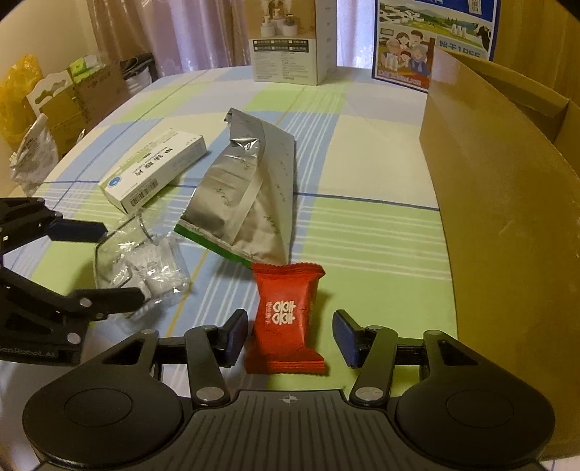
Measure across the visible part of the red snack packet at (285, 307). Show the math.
Real size: about 5.4 cm
Edges: (285, 265), (285, 372)
Apparent size = 372 - 265 = 107 px
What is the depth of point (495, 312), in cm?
10.3
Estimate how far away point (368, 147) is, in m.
0.28
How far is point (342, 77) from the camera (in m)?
0.43
